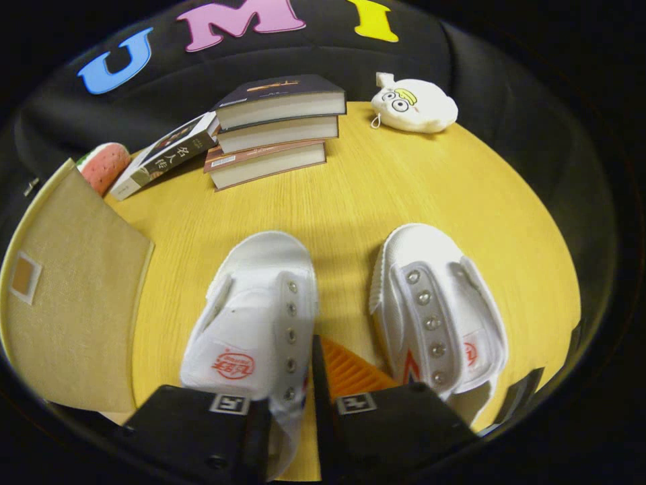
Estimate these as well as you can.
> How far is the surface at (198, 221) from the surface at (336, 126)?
About 23.8 centimetres.
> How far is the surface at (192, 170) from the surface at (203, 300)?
About 28.8 centimetres.
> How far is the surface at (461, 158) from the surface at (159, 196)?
About 53.7 centimetres.
